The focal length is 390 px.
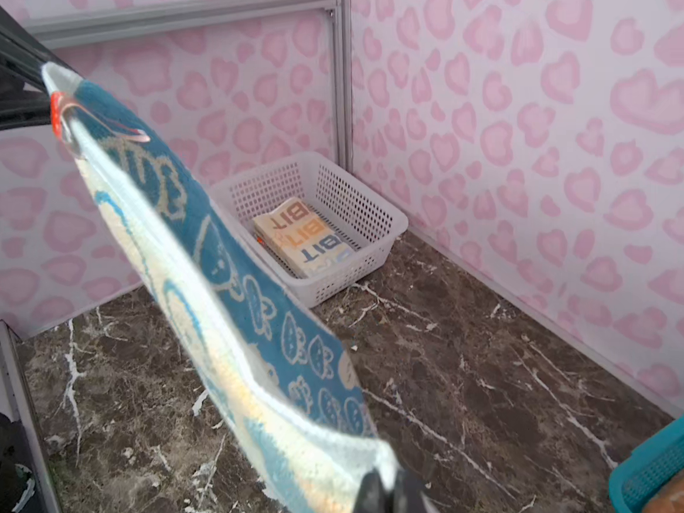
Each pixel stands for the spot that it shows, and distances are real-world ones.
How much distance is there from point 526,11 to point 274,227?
0.57 m

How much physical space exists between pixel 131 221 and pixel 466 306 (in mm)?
667

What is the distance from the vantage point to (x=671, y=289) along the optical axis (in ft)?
1.68

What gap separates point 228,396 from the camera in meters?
0.12

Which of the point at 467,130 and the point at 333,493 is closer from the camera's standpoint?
the point at 333,493

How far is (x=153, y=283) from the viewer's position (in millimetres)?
127

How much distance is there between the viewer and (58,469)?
552mm

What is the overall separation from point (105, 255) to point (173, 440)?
389 mm

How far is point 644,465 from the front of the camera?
15.76 inches

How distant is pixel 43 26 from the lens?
573 millimetres

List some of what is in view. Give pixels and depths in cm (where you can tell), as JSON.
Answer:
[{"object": "cream towel", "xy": [307, 243], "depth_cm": 81.7}, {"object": "white basket", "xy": [377, 224]}]

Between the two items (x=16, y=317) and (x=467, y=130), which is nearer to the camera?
(x=467, y=130)

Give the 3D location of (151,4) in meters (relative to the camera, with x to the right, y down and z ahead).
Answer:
(-0.285, -0.359, 0.652)

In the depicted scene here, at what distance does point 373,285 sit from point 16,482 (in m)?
0.55

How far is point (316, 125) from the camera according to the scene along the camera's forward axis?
3.068 feet

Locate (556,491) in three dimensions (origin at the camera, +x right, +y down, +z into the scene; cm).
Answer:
(28.3, 28.9, 47.9)

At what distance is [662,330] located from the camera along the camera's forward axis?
0.54 metres

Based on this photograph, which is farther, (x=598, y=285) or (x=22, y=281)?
(x=22, y=281)
